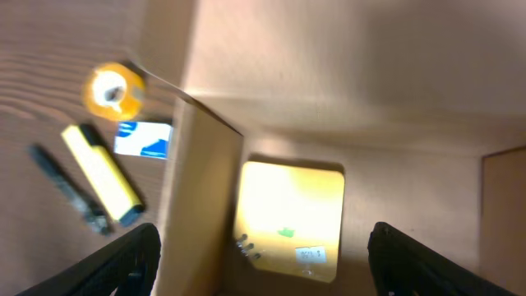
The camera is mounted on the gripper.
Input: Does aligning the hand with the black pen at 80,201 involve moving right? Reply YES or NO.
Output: NO
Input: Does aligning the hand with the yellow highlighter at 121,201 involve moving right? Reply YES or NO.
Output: NO
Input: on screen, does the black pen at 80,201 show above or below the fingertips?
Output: In the picture, the black pen at 80,201 is above the fingertips.
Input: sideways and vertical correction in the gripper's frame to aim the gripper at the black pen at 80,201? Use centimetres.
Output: Move 17.5 centimetres left and 8.3 centimetres down.
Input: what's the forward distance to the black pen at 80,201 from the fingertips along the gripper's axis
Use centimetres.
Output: Around 13.8 centimetres forward.
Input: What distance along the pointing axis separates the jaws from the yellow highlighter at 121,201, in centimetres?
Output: Estimated 12.3 centimetres.
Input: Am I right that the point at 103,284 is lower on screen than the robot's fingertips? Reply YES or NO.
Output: YES.
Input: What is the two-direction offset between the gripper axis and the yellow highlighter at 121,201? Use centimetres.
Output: Shift 12.6 centimetres left and 7.2 centimetres down.
